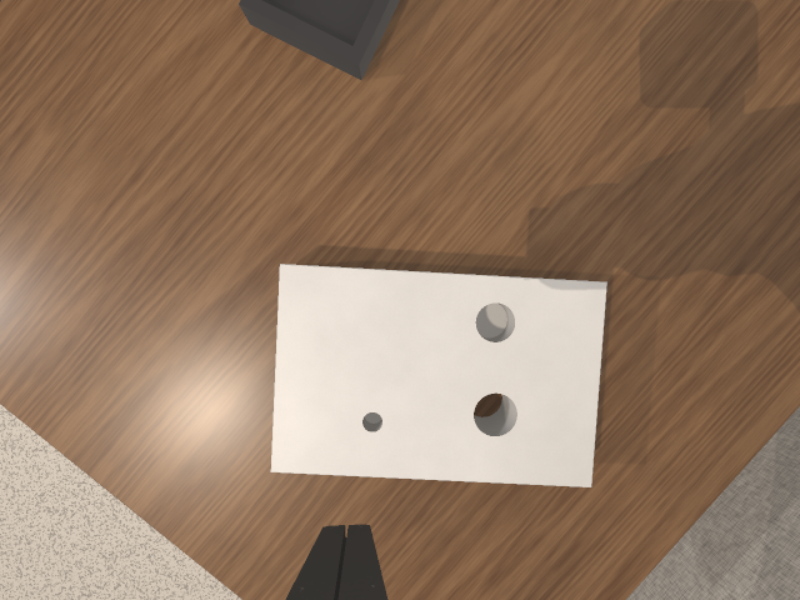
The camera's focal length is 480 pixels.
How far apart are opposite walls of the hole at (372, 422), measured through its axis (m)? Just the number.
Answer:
0.011
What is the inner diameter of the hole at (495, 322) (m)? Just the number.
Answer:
0.022
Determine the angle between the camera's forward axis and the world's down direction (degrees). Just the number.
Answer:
3
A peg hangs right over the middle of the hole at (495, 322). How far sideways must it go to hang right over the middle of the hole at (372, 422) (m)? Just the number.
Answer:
0.088
